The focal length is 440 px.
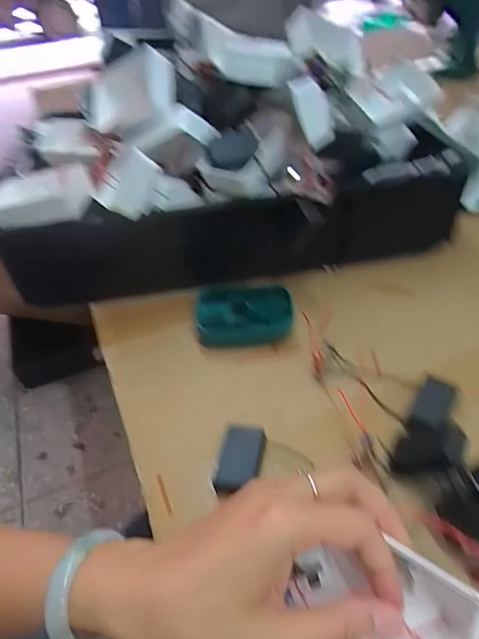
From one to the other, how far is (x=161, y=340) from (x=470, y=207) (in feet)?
1.405

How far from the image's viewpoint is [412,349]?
411mm

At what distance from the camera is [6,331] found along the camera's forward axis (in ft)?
5.037

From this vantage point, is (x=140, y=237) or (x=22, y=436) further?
(x=22, y=436)

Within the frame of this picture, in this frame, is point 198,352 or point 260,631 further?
point 198,352

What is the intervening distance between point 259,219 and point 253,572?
0.322 metres

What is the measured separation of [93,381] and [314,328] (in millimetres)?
1063

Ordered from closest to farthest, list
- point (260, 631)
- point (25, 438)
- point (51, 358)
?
point (260, 631), point (25, 438), point (51, 358)

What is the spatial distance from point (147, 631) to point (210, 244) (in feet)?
1.085

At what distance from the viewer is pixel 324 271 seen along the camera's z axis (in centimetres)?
49.5

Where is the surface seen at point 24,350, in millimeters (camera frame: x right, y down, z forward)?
(-707, 101, 1442)

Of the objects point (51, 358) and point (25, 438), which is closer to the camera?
point (25, 438)

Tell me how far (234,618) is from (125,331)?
283mm

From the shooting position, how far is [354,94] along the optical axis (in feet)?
1.547

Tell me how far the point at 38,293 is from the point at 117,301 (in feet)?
0.256

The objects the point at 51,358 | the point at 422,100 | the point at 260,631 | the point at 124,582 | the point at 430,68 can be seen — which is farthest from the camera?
the point at 51,358

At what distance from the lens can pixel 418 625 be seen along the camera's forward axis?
0.210 metres

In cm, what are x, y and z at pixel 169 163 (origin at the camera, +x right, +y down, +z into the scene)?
(-7.1, -15.7, 44.3)

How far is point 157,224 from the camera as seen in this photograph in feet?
1.356

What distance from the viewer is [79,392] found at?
1326 millimetres

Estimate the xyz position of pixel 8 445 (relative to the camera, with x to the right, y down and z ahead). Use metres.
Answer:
(-0.661, 0.360, 1.256)

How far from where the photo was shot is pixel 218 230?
438 millimetres

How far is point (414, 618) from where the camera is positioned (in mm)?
212
